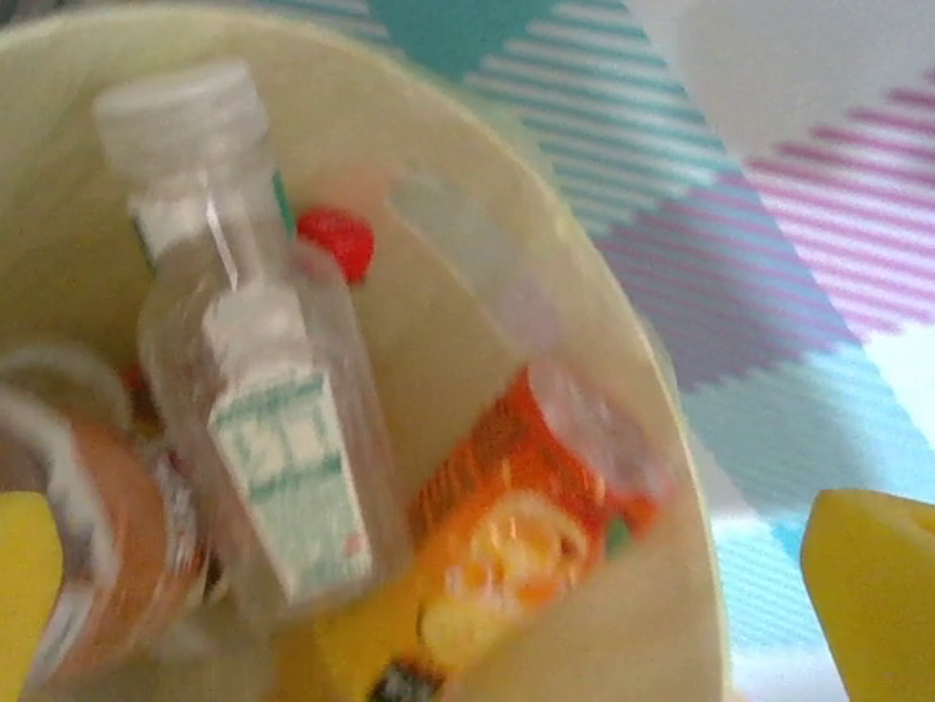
Question: Is the brown bottle at column 76, row 513 left or right of the robot hand?
Answer: Left.

Question: What's the depth to the brown bottle at column 76, row 513? Round it.
Answer: 0.15 m.

Question: Looking at the image, how far left or right of the fingertips is the white cap at column 183, row 116? Round it.
Answer: Left by 0.06 m.

Question: How far off are the gripper fingertips from the orange-labelled bottle at column 530, row 496? Round it.
Answer: 0.14 m.

